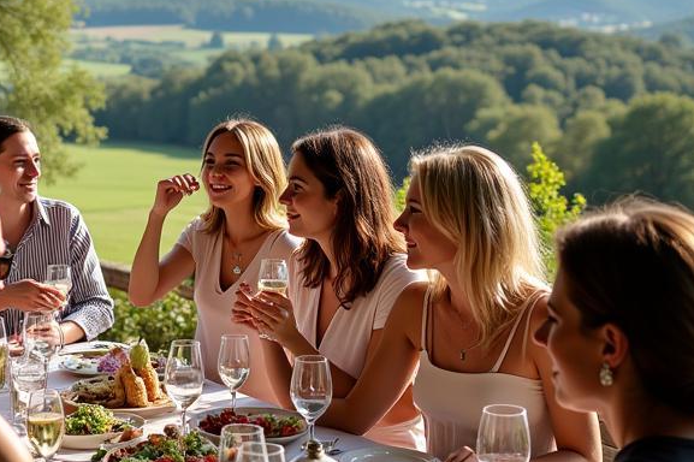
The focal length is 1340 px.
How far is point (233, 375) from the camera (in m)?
3.14
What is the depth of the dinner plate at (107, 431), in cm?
316.0
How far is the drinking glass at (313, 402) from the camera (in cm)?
286.5
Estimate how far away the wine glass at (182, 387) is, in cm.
307.6
